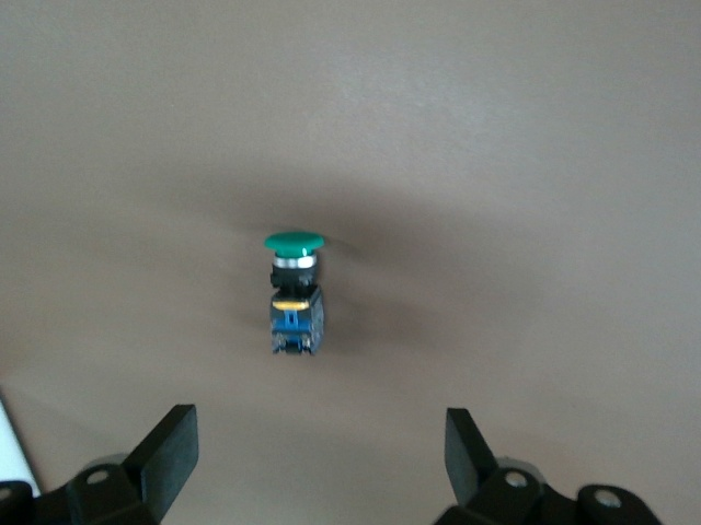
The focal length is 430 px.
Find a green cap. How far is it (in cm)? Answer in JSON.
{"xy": [290, 245], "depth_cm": 26.8}
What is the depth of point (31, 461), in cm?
36.5
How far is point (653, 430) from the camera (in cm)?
31.1
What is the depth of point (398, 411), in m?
0.324
